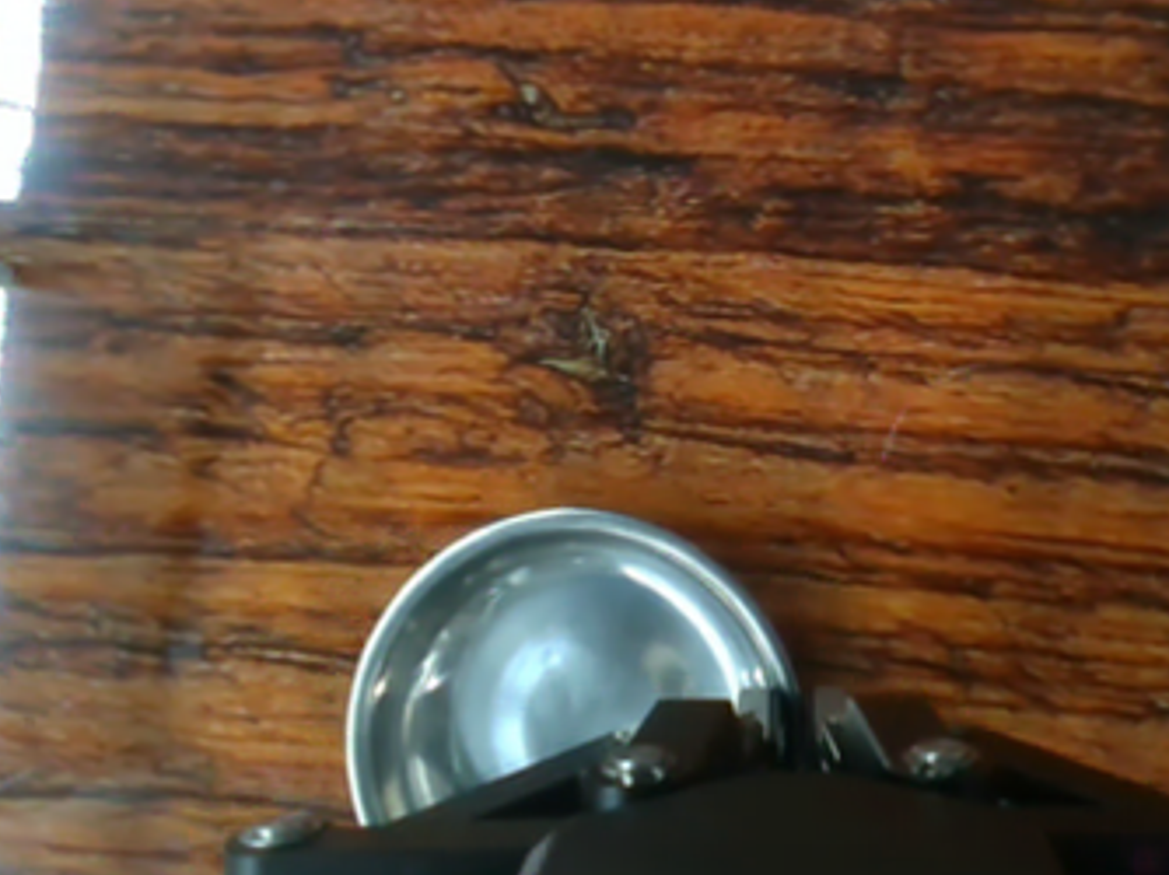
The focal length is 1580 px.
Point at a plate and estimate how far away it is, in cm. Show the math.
Position in the image: (568, 666)
Edges: (353, 690), (749, 602)
Apparent size = √((749 − 353)² + (690 − 602)²) = 406 px
Physical size ≈ 6.5 cm
Depth = focal length × physical size / apparent size = 1580 × 6.5 / 406 = 25.3 cm
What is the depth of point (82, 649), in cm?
29.0
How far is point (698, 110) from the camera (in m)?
0.275
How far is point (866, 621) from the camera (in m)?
0.271
